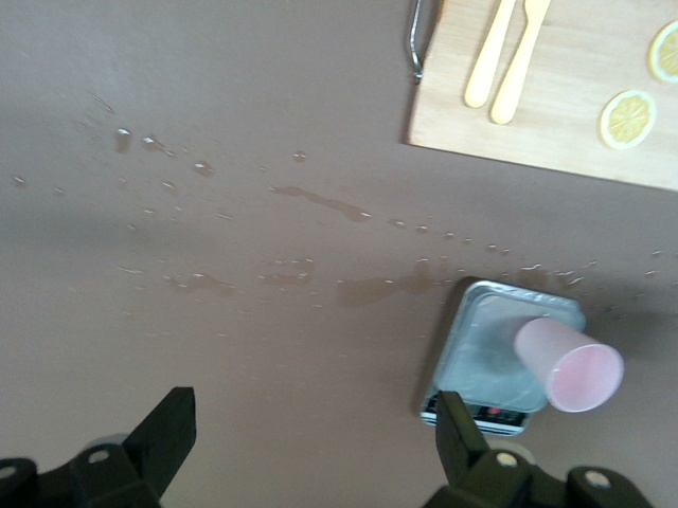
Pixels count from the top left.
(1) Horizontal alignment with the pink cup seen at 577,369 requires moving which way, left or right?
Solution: right
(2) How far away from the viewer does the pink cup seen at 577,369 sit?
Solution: 0.394m
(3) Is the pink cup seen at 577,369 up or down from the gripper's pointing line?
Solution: down
